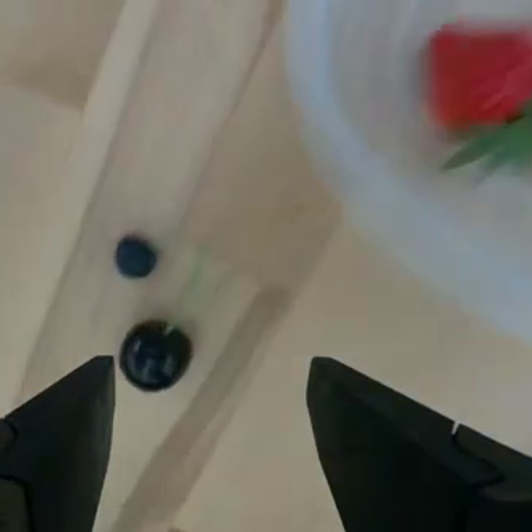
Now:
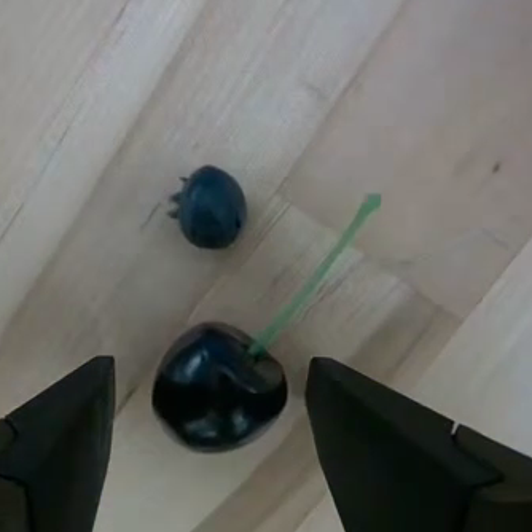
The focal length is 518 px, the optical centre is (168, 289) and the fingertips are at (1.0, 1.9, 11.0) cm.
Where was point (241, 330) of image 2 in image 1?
[162, 320]
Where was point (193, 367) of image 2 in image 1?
[137, 345]
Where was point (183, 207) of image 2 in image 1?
[119, 260]
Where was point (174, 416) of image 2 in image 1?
[131, 370]
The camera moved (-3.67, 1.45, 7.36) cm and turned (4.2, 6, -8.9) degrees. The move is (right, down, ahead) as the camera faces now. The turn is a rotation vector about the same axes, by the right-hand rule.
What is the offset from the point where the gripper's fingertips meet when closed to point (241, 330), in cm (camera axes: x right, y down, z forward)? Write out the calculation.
In image 1: (162, 320)
Lens distortion: small
With the camera's turn undone = (162, 320) rotated by (-4.2, -6, 8.9) degrees = (100, 353)
Shift in x = 100 - 241 = -141 px
Pixels from centre = 100 - 168 = -68 px
Depth = (focal length * move right - pixels from centre * move ahead) / shift = (518 * (-3.67) - (-68) * 7.36) / (-141) = (-1901.06 - (-500.48)) / (-141) = -1400.58 / (-141) = 9.9 cm
Right of the camera = (x - centre x) * depth / focal length = (241 - 168) * 9.9 / 518 = 1.4 cm
Down from the camera = (y - centre y) * depth / focal length = (330 - 289) * 9.9 / 518 = 0.8 cm
Offset = (right, down, depth) - fingertips = (1.4, 0.8, 9.9) - (1.0, 1.9, 11.0) = (0.4, -1.1, -1.1) cm
Between the fingers? maybe
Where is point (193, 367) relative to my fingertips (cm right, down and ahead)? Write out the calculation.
In image 1: (137, 345)
Lens distortion: small
With the camera's turn undone = (137, 345) rotated by (-4.2, -6, 8.9) degrees = (70, 375)
Shift in x = 70 - 193 = -123 px
Pixels from centre = 70 - 168 = -98 px
Depth = (focal length * move right - pixels from centre * move ahead) / shift = (518 * (-3.67) - (-98) * 7.36) / (-123) = (-1901.06 - (-721.28)) / (-123) = -1179.78 / (-123) = 9.6 cm
Right of the camera = (x - centre x) * depth / focal length = (193 - 168) * 9.6 / 518 = 0.5 cm
Down from the camera = (y - centre y) * depth / focal length = (367 - 289) * 9.6 / 518 = 1.4 cm
Offset = (right, down, depth) - fingertips = (0.5, 1.4, 9.6) - (1.0, 1.9, 11.0) = (-0.5, -0.5, -1.4) cm
Between the fingers? yes
